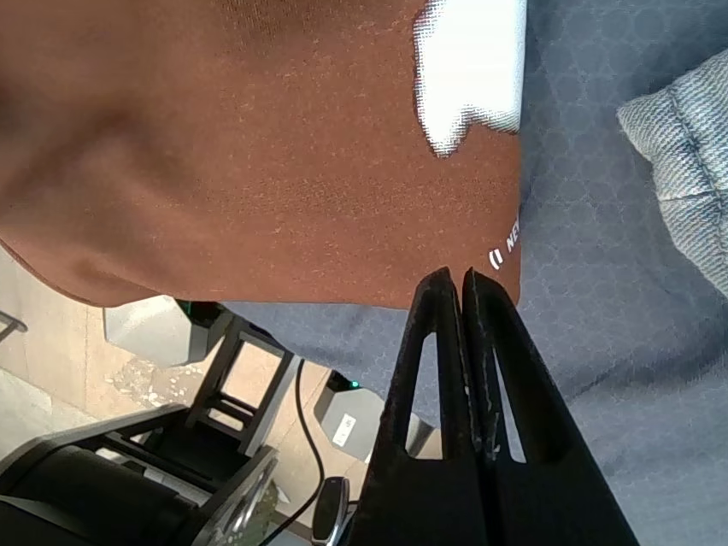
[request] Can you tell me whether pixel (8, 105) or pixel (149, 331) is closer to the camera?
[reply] pixel (8, 105)
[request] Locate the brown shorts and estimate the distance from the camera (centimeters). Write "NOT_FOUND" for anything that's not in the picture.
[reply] (249, 149), 17 centimetres
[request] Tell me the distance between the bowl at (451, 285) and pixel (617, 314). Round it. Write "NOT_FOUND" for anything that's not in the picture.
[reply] NOT_FOUND
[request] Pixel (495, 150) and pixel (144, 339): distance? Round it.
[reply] 96 centimetres
